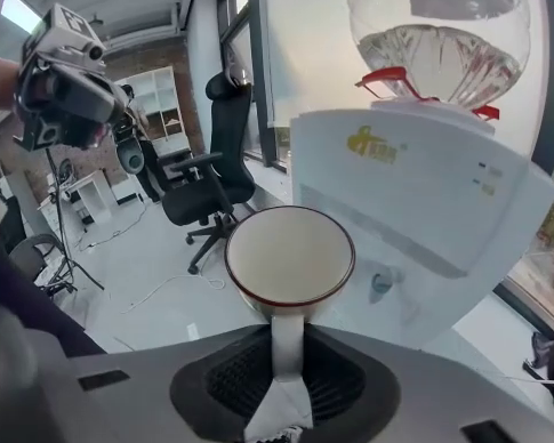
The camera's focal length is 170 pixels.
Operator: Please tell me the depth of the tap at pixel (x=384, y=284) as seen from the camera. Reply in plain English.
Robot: The tap at pixel (x=384, y=284) lies at roughly 17.6 cm from the camera.
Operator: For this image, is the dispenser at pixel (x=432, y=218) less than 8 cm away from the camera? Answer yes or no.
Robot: no
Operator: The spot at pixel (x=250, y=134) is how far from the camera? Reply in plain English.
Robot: The spot at pixel (x=250, y=134) appears at a camera distance of 184.2 cm.
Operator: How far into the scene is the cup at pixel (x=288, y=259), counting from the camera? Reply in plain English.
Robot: The camera's distance to the cup at pixel (x=288, y=259) comes out to 10.4 cm.
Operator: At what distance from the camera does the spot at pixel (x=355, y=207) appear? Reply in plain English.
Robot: The spot at pixel (x=355, y=207) lies at roughly 18.8 cm from the camera.
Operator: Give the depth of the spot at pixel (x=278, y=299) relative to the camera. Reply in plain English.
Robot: The distance from the camera to the spot at pixel (x=278, y=299) is 8.9 cm.
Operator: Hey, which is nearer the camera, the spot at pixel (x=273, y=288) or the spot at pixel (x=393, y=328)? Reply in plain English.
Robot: For the spot at pixel (x=273, y=288) versus the spot at pixel (x=393, y=328), closer to the camera is the spot at pixel (x=273, y=288).
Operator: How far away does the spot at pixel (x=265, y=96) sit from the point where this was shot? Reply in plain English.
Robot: The range from the camera to the spot at pixel (x=265, y=96) is 133.1 cm.
